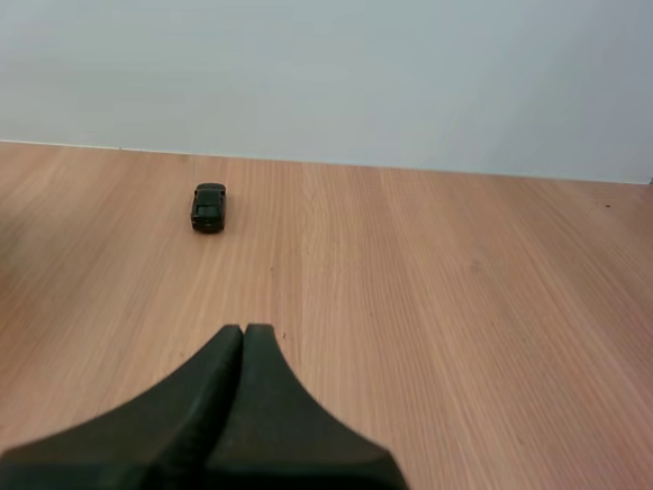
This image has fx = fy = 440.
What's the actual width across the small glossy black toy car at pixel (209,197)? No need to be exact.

3 cm

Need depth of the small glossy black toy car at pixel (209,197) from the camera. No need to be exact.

38 cm

